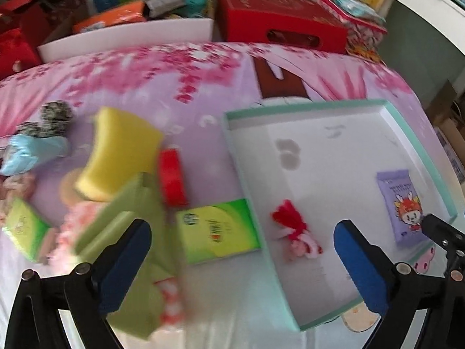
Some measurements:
**From the camera's point of view, which is nearer: the yellow sponge at (119, 149) or the purple wipes packet at (403, 203)?**
the yellow sponge

**What is the distance between the camera and the red tape roll at (172, 178)?**
~17.0cm

**Depth to the green tissue pack at (220, 228), please.**
~18.0cm

**The red tape roll at (172, 178) — real length?**
~5.2cm

**Distance of the green cloth at (155, 260) from the lens?**
~15.3cm

